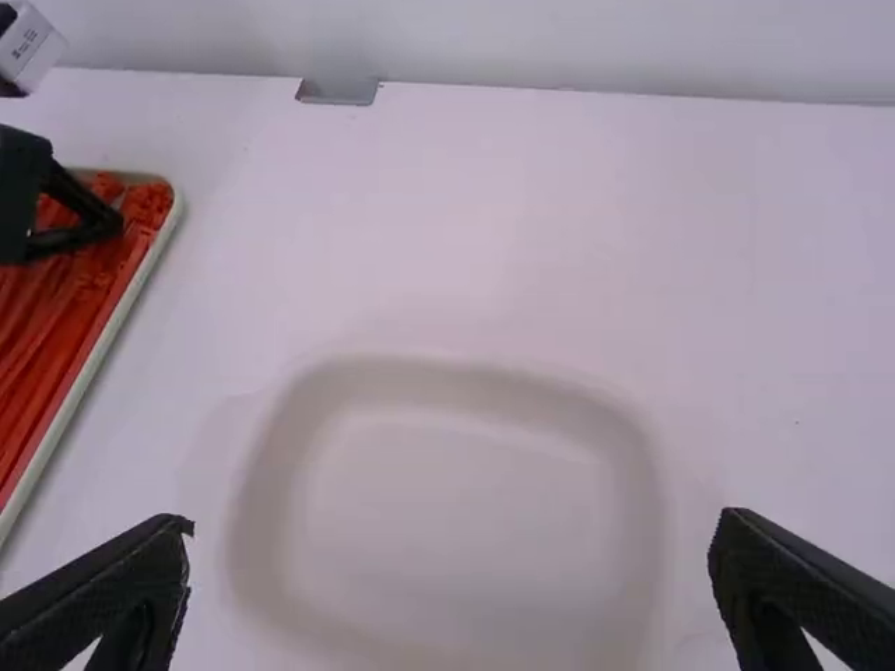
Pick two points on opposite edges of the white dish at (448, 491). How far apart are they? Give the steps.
True size: about 18.5 cm
Opposite edges: (232, 504), (664, 531)
Size in pixels = sqrt((664 - 232)^2 + (531 - 504)^2) = 433 px
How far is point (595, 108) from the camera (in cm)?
41.6
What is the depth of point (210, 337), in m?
0.328
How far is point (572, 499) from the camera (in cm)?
26.5
